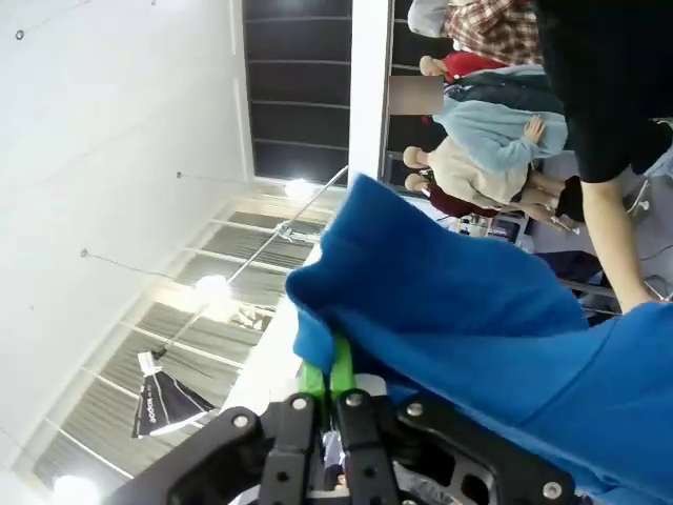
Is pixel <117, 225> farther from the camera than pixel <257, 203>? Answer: no
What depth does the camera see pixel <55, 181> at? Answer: approx. 3.25 m
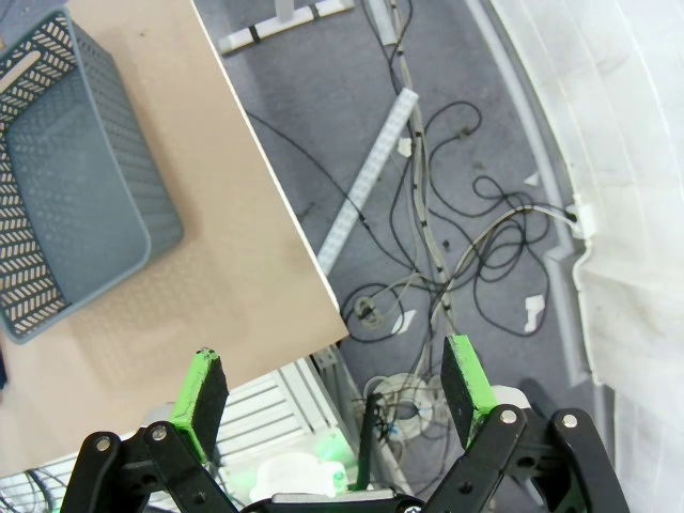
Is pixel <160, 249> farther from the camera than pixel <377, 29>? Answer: no
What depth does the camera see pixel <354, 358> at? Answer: approx. 1.43 m
